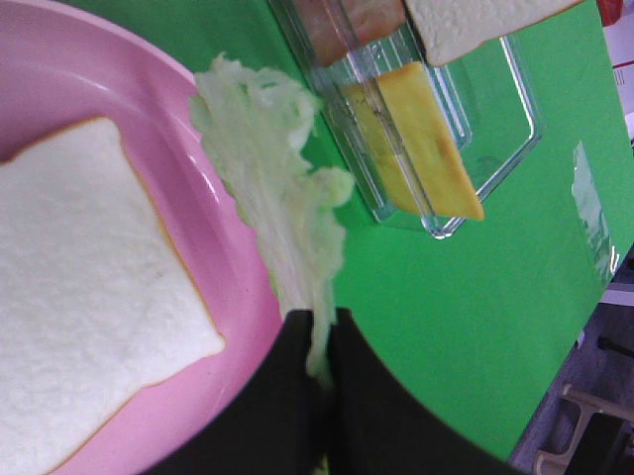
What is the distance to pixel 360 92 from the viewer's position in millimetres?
245

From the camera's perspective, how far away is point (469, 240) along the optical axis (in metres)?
0.362

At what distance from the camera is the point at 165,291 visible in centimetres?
19.1

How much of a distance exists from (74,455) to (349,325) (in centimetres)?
14.5

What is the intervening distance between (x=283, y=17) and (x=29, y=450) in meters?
0.219

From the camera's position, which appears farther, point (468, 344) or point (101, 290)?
point (468, 344)

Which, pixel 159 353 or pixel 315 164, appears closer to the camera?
pixel 159 353

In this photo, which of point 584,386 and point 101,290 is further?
point 584,386

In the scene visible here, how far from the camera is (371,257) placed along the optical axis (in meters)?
0.300

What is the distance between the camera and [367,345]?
3.82 inches

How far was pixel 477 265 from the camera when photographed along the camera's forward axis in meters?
0.369

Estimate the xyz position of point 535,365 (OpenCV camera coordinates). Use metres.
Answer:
(0.186, 0.126, 0.416)

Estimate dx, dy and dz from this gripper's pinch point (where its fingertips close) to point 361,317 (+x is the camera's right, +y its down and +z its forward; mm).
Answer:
(28, 29, 173)

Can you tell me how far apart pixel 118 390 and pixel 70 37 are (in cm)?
13.0

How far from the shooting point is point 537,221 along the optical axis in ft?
1.389

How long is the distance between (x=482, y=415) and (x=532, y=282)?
4.70 inches

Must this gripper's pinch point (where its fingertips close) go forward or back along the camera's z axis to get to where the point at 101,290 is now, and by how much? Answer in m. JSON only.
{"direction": "forward", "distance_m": 0.055}

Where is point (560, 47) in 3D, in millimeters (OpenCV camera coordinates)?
(225, -155, 453)

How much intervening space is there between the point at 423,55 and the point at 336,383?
0.288m

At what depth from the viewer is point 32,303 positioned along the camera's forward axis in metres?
0.162

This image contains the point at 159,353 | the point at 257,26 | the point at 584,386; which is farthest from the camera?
the point at 584,386

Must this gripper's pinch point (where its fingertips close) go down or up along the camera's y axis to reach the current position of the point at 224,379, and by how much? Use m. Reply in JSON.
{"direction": "down", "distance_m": 0.043}

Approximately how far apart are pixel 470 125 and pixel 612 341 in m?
2.223

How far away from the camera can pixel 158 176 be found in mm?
210

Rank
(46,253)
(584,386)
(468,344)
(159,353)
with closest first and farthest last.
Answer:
(46,253) < (159,353) < (468,344) < (584,386)

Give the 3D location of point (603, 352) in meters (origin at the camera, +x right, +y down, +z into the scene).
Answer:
(1.268, 0.602, 2.169)

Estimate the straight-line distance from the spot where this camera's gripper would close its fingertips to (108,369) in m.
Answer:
0.097
